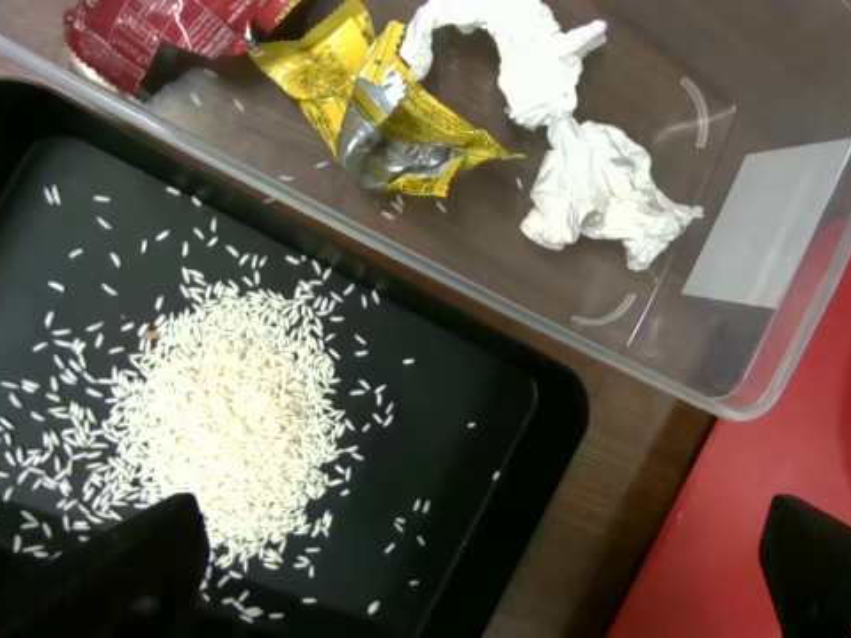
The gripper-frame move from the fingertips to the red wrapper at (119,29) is 137 millimeters to the left, 77 millimeters up and 167 millimeters forward.
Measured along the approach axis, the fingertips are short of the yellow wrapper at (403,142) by 186 millimeters.
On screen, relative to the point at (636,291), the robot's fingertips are lower.
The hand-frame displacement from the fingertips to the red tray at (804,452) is 195 millimeters to the right, 156 millimeters down and 211 millimeters forward.
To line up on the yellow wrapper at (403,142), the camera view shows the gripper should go up.
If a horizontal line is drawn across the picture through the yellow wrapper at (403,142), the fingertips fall below it.
